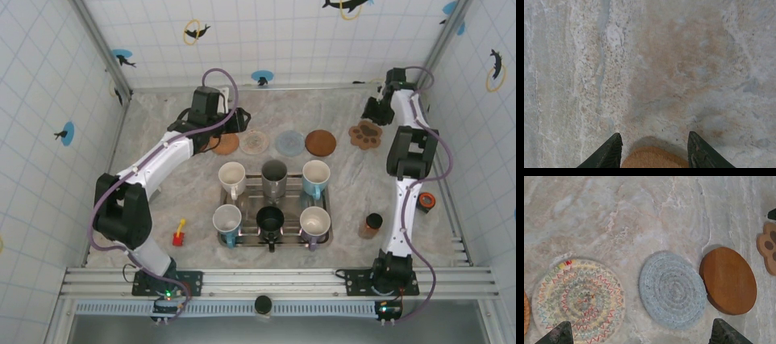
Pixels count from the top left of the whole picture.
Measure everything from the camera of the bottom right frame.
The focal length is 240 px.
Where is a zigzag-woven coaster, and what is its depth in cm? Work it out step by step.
Position in the image: (580, 301)
Edges: (538, 282), (620, 323)
Size in pixels = √((620 - 538)² + (323 - 282)²) = 92 px
True size ≈ 10.5 cm
Distance = focal length × true size / size in pixels = 240 × 10.5 / 92 = 27.4 cm
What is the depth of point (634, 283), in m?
0.318
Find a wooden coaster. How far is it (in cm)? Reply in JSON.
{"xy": [728, 280], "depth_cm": 37.5}
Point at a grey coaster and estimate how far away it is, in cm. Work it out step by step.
Position in the image: (673, 289)
Edges: (648, 256), (693, 324)
Size in pixels = √((693 - 648)² + (324 - 256)²) = 82 px
True size ≈ 11.2 cm
Distance = focal length × true size / size in pixels = 240 × 11.2 / 82 = 32.8 cm
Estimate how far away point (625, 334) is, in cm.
28.8
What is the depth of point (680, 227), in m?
0.391
